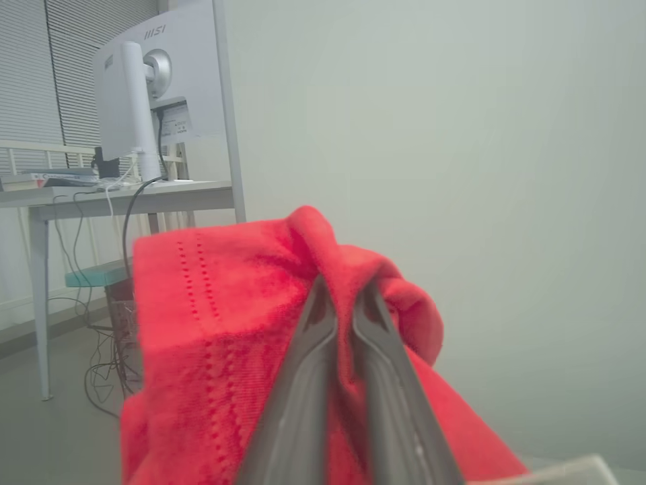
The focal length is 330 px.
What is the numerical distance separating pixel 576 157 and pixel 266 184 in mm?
601

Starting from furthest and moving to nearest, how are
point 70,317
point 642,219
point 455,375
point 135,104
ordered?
point 70,317 > point 135,104 > point 455,375 > point 642,219

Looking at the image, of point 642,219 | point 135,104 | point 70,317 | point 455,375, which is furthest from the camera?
point 70,317

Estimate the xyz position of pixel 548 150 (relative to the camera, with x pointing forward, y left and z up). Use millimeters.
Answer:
(546, -395, 162)

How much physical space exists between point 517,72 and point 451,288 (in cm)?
40.5

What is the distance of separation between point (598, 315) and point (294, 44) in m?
0.782

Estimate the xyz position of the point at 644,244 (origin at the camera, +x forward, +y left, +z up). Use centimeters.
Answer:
(50.4, -54.9, -0.1)

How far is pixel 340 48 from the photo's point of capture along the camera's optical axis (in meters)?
0.655

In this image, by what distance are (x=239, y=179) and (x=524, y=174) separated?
0.580 meters

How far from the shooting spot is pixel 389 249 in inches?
26.14

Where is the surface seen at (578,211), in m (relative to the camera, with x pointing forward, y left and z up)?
(0.539, -0.449, 0.055)

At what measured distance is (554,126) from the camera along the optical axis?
0.538 m

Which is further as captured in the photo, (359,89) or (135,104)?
(135,104)

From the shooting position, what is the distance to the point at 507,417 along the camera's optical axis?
61.9cm

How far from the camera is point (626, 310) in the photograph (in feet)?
1.717

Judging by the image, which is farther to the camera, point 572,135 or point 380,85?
point 380,85

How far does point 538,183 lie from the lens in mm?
558

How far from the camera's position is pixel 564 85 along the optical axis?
0.526 metres

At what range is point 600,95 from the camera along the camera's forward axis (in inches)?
19.97

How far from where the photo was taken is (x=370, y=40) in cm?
63.2

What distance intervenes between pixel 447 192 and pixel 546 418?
48.8 centimetres

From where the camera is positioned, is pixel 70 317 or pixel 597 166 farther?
pixel 70 317

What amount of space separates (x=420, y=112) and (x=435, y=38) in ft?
0.428
